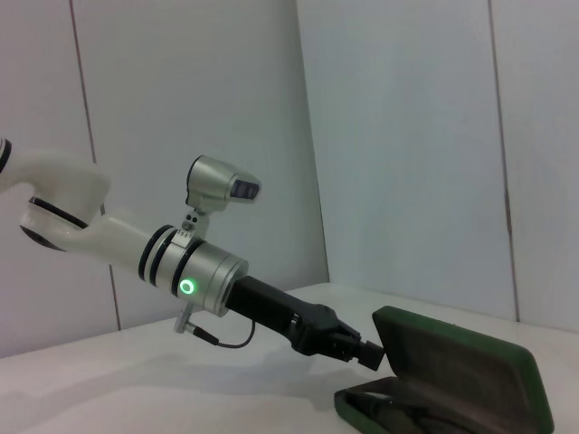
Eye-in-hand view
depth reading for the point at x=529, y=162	570 mm
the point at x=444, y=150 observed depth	669 mm
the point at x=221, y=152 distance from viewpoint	868 mm
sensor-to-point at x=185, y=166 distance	838 mm
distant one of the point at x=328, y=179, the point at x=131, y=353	the point at x=328, y=179
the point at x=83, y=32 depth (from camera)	750 mm
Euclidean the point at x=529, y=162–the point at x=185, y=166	490 mm
